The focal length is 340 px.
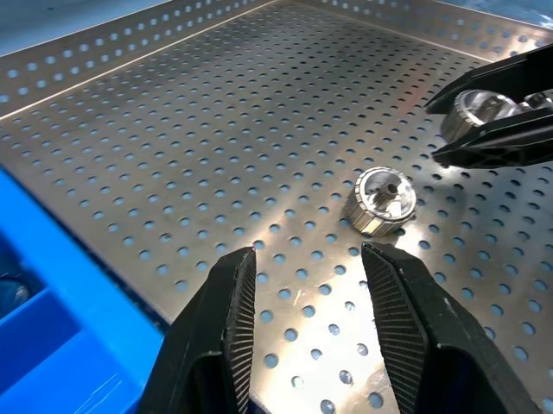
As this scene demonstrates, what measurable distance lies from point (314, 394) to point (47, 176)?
0.218 m

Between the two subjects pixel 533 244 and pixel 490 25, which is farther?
pixel 490 25

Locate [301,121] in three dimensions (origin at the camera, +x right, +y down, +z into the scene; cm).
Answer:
(2.1, -7.2, 27.7)

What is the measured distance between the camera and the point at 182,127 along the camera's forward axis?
0.880 ft

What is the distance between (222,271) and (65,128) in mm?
246

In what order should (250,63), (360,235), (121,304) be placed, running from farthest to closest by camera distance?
(250,63) → (360,235) → (121,304)

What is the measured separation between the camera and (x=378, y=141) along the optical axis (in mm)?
264

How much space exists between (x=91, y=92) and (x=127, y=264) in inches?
7.54

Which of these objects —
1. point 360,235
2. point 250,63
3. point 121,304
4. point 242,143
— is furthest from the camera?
point 250,63

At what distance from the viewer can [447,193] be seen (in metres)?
0.231

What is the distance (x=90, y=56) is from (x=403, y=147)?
28.8cm

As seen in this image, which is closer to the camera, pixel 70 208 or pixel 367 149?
pixel 70 208

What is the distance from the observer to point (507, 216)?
0.727ft

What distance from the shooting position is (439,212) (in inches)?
8.78

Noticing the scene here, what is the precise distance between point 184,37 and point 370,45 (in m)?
0.205

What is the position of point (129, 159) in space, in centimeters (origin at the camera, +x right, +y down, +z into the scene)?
(-10.6, -3.5, 24.2)

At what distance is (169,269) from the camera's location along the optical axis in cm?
18.7

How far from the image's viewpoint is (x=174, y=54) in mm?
346

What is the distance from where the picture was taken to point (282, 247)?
199 mm

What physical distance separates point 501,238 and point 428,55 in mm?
239

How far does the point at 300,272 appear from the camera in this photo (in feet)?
0.621

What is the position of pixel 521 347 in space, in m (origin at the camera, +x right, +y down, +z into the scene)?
(0.123, 0.070, 0.169)

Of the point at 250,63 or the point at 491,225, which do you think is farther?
the point at 250,63
